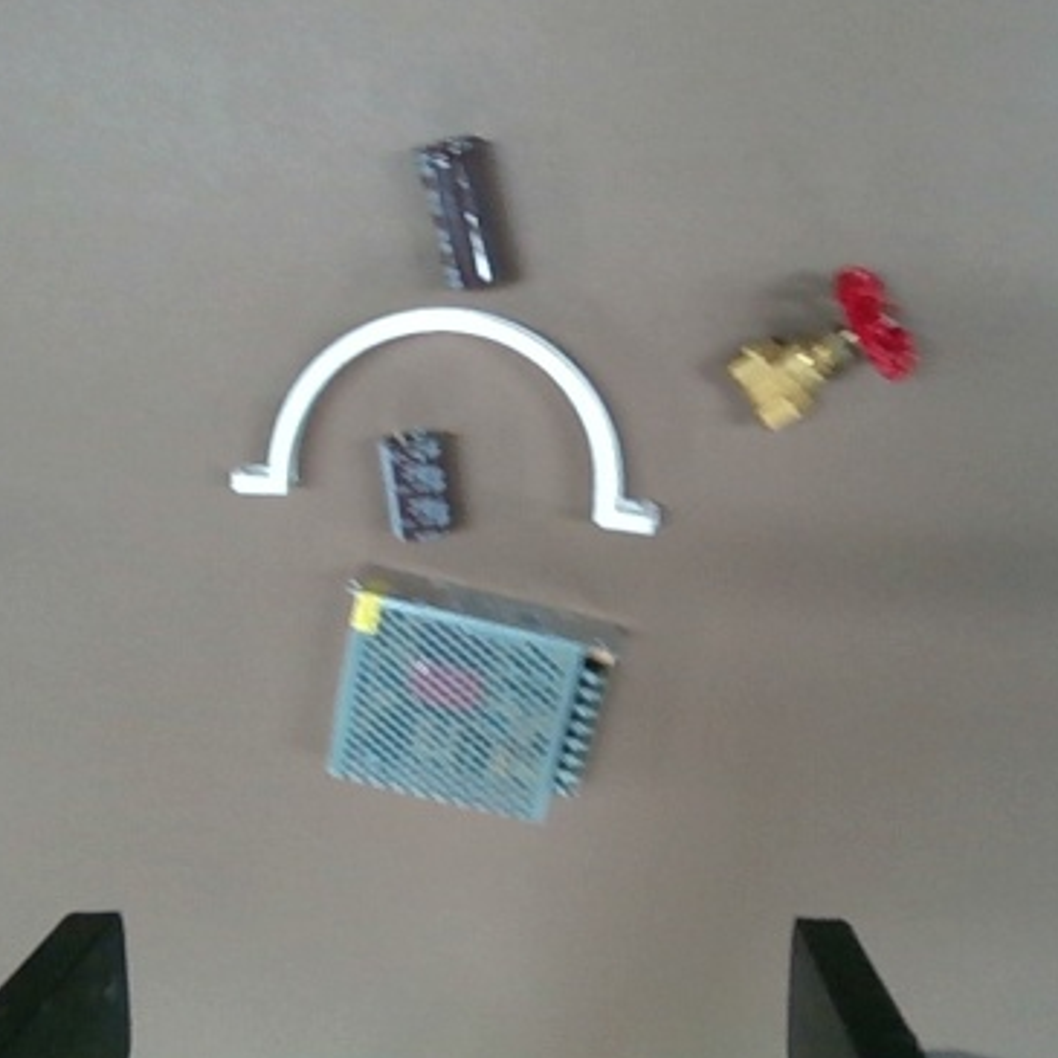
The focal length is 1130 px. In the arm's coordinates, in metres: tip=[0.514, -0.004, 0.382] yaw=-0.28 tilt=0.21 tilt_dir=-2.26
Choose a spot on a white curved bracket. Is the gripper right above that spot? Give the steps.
White curved bracket: pixel (613, 511)
Spot straight below the gripper: (573, 460)
Gap right in the image ≈ 0.019 m
Gap up in the image ≈ -0.019 m
Image right, in the arm's axes = (cos(yaw), sin(yaw)) = (cos(-0.28), sin(-0.28)) = (0.961, -0.276)
Image up, in the arm's axes = (-sin(yaw), cos(yaw)) = (0.276, 0.961)
Move = gap right · image right + gap up · image up = 0.019 · (0.961, -0.276) + (-0.019) · (0.276, 0.961) = (0.013, -0.024) m
Target = tip + move = (0.514, -0.004) + (0.013, -0.024) = (0.527, -0.028) m
Length of the move = √(0.013² + (-0.024)²) = 0.027 m
Lined up (within 0.02 m)? 0.027 ≥ 0.02, so no
